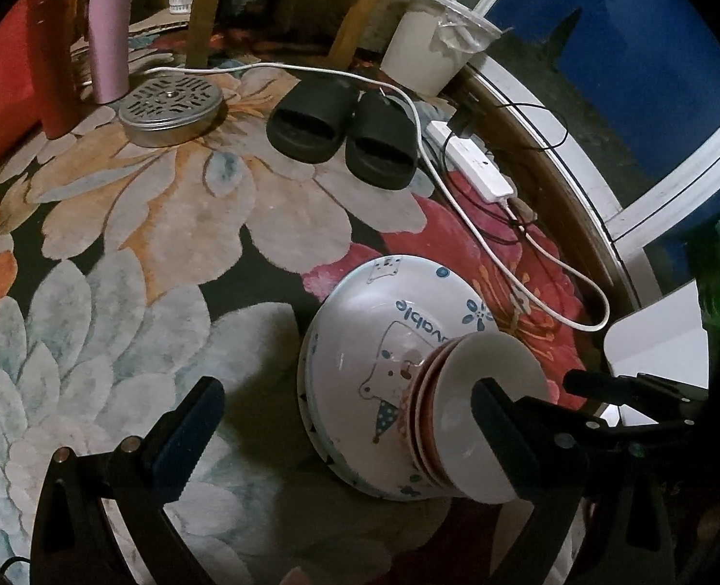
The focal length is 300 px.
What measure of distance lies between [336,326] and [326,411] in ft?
0.190

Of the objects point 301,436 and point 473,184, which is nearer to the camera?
point 301,436

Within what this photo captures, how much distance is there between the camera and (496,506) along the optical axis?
9.14 inches

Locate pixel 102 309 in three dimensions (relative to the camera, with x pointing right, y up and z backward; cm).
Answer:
(-21.1, -1.4, -17.6)

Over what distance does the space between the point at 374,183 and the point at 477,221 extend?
0.568 ft

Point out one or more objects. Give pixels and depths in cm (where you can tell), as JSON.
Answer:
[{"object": "white bucket", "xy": [430, 46], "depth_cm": 45.0}, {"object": "pink tumbler", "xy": [109, 36]}, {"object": "round metal tin", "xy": [169, 109], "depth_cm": 24.0}]

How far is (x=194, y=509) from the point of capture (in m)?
0.147

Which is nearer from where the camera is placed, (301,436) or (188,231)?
(301,436)

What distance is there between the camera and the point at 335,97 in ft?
1.058

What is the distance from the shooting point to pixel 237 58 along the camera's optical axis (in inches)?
15.35

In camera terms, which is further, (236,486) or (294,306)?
(294,306)

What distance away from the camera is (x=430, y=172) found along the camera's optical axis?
41.9cm

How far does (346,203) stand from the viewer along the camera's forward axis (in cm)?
32.2

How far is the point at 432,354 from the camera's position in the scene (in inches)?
6.86

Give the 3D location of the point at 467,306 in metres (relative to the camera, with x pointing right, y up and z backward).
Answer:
(0.098, -0.012, -0.260)

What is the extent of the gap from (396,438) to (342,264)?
0.165 metres

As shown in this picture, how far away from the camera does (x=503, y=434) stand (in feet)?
0.264

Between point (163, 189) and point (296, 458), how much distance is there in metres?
0.280
